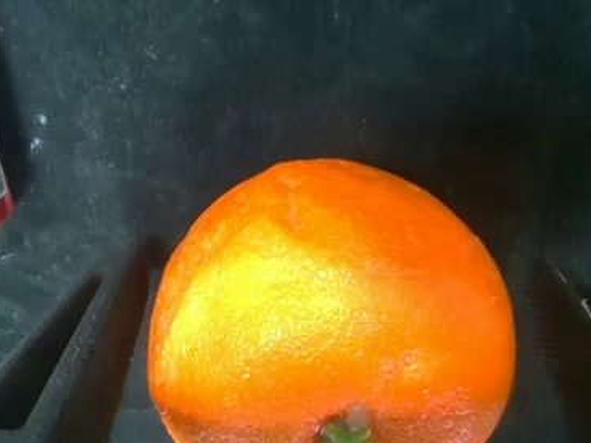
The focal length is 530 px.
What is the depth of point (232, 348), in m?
0.08
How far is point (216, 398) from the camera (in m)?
0.09
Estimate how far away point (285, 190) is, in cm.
9.0
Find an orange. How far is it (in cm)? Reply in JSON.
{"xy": [330, 351], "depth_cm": 8.0}
